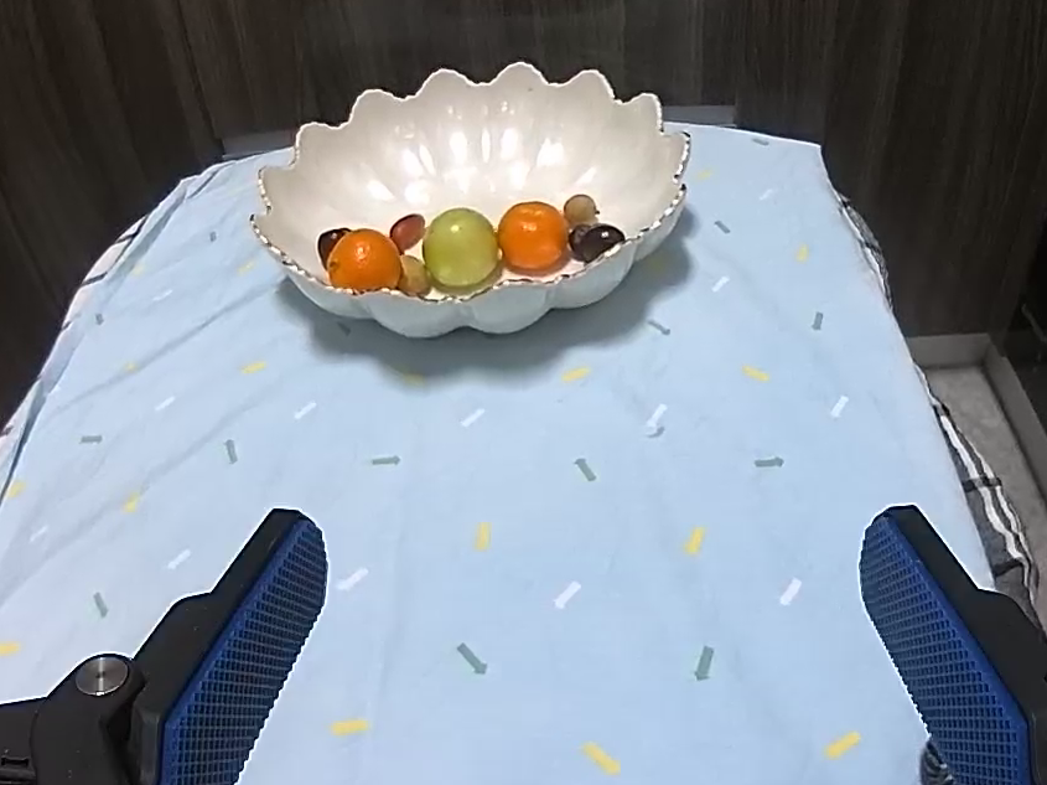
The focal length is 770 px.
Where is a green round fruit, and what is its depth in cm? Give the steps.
Position in the image: (460, 242)
Opposite edges: (423, 248), (498, 248)
Span in pixels = 498 - 423 = 75 px
Real span: about 4.7 cm
Depth = focal length * real span / span in pixels = 770 * 4.7 / 75 = 48.3 cm
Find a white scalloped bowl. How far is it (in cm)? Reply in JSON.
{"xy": [502, 141], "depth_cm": 58.8}
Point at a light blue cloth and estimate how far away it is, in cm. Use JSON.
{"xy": [591, 734], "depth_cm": 26.3}
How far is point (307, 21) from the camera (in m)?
0.718
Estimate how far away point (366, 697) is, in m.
0.276
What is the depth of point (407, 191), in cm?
56.7
